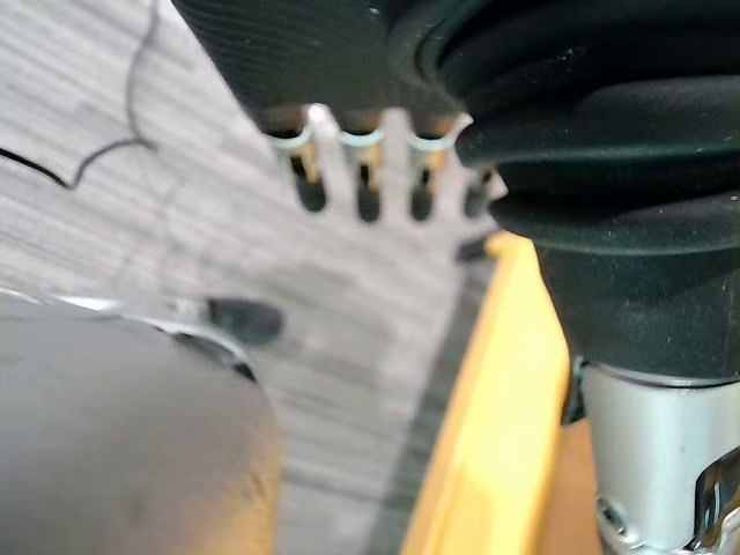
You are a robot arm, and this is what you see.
Guess how far the spot at (256, 157) is from the lens.

About 556mm.

Guess how far the spot at (337, 427) is from the lens.

About 573mm.

Guess how far the spot at (59, 465) is from the lens.

About 83mm.

Guess how far the spot at (63, 44) is from the lens.

About 458mm.

Guess how far the spot at (52, 143) is from the lens.

About 448mm.

Guess how far the spot at (596, 346) is from the lens.

About 68mm.

